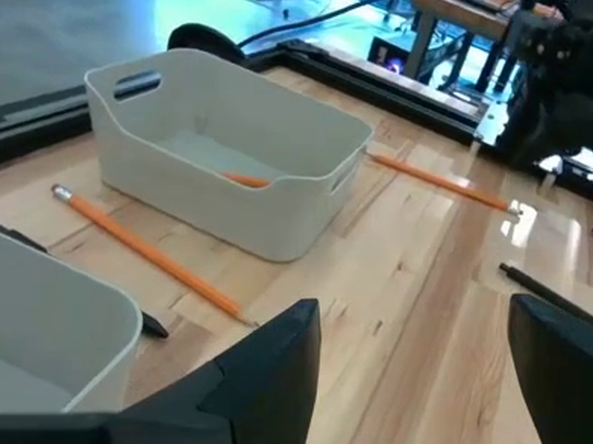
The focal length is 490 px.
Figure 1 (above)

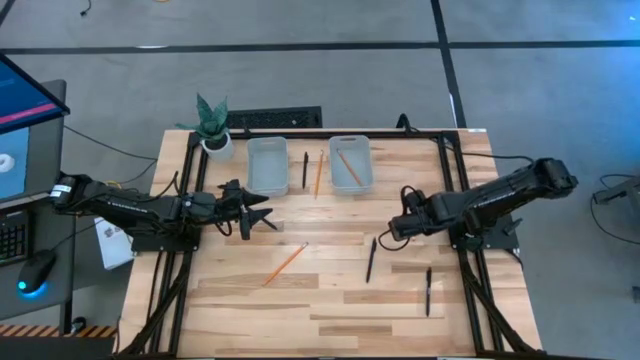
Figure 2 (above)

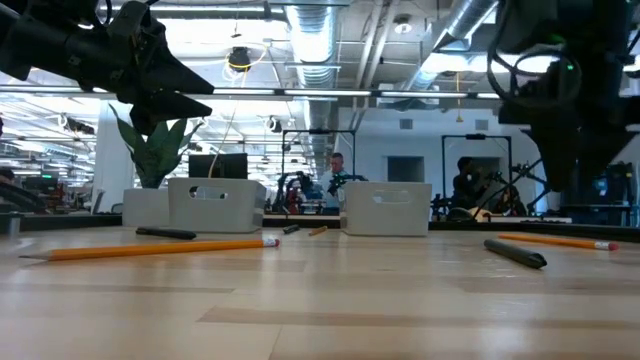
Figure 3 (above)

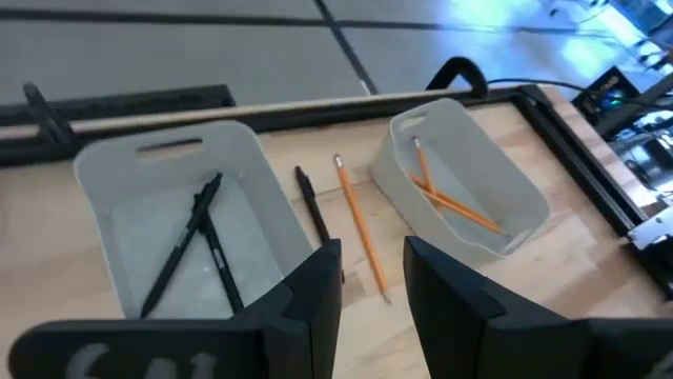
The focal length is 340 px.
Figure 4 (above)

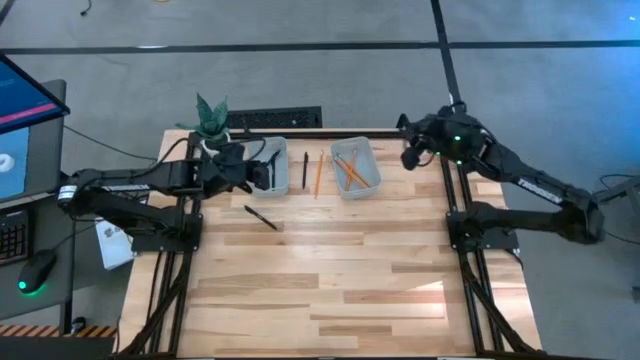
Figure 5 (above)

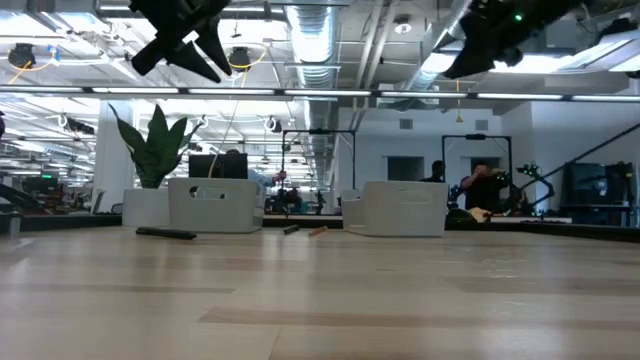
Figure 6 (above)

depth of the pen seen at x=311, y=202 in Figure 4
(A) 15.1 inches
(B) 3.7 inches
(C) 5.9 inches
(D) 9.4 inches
A
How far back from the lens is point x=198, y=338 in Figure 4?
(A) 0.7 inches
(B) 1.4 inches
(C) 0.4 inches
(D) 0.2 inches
B
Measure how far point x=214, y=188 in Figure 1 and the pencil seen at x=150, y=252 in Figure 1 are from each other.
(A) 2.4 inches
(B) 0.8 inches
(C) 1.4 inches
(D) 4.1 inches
A
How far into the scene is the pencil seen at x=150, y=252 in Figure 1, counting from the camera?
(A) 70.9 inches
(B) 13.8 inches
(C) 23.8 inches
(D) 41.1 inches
B
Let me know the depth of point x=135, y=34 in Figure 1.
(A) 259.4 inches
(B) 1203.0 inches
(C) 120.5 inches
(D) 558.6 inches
C
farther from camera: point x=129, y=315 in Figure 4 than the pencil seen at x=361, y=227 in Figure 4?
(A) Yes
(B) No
B
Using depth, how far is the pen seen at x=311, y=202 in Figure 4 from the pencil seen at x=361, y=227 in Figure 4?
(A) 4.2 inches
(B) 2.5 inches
B
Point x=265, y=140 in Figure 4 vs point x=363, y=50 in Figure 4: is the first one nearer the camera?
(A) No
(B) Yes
B
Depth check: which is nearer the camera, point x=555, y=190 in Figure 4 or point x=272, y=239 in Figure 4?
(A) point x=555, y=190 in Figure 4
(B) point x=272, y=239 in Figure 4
B
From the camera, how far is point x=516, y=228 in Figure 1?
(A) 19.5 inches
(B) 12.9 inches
A
